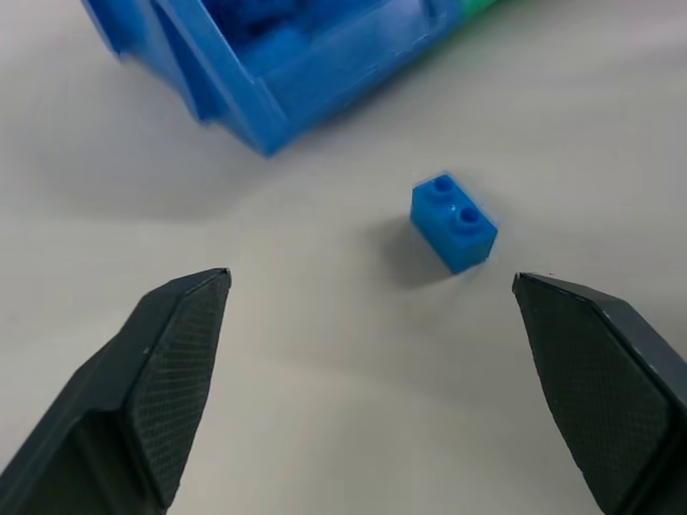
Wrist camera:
Query: Which of the point at (502,224) and the point at (215,294) is the camera farther from?
Result: point at (502,224)
Query: Depth check: which is nearer the camera, the point at (297,113) or the point at (582,455)?
Result: point at (582,455)
Query: Next, the distance between the point at (275,62) and the point at (297,113). [m]
Result: 0.022
Query: please estimate depth for the point at (298,112)
[m]
Result: 0.169
Query: Find the depth of the point at (596,427). [m]
Result: 0.070
